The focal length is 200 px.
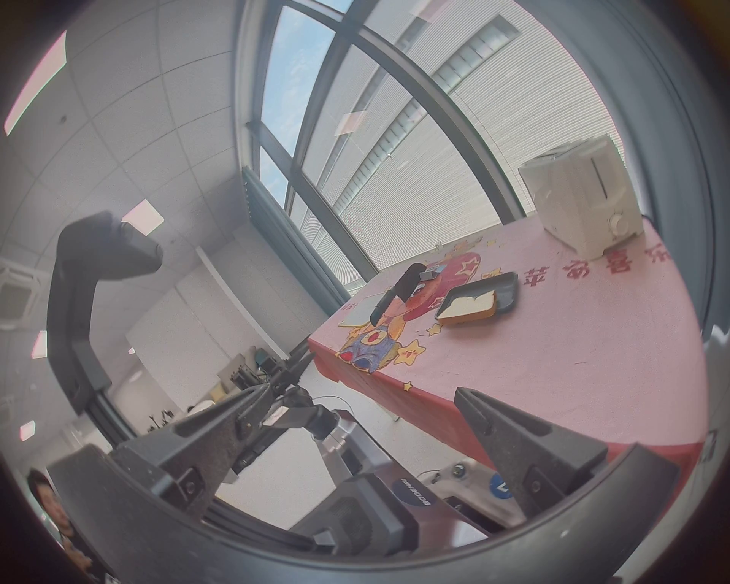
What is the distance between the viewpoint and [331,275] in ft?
8.285

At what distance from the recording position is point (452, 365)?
0.261m

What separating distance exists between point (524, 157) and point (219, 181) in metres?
3.191

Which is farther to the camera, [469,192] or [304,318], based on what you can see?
[304,318]

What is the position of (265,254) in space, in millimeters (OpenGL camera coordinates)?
(-2046, 767, -3775)

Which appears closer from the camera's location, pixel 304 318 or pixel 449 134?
pixel 449 134

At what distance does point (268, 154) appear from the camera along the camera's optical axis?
66.81 inches

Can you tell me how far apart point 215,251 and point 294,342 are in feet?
8.315

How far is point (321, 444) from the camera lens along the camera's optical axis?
451 mm

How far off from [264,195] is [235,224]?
1.591 meters

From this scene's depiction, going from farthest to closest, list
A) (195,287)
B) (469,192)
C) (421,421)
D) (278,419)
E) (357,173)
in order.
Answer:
(195,287)
(357,173)
(469,192)
(278,419)
(421,421)

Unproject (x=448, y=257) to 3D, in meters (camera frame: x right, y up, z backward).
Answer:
(0.294, 0.118, -0.651)

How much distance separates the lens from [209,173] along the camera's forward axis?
5.988 feet

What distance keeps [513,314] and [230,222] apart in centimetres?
416.3

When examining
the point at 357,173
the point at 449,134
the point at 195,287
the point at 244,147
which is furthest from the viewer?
the point at 195,287

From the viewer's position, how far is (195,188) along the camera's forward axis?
6.025 ft

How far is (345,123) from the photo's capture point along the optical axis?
1.071 metres

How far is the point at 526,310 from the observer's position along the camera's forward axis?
0.785 ft

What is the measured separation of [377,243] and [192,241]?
10.329 feet

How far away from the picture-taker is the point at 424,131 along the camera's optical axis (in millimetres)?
805

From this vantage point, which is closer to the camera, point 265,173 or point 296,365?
point 296,365

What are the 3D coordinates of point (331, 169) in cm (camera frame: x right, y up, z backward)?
(-27.6, 102.4, -149.0)

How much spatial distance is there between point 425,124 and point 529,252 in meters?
0.866
